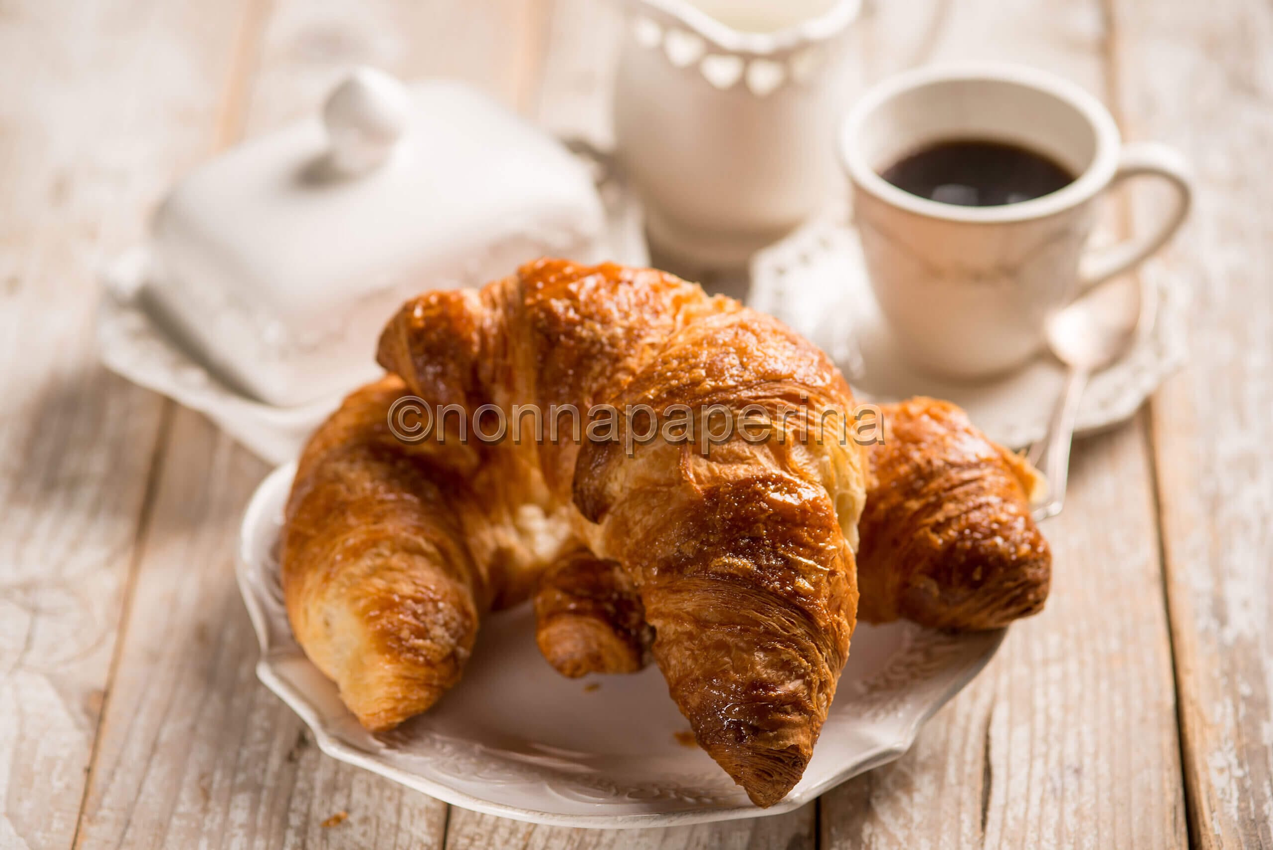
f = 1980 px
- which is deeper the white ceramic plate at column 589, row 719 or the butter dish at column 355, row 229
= butter dish
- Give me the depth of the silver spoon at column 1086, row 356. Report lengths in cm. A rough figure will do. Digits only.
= 58
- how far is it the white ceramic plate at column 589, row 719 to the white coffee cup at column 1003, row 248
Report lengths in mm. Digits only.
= 179
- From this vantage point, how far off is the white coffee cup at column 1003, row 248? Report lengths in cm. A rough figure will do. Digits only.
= 55
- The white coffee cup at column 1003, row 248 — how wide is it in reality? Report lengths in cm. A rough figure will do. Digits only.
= 8
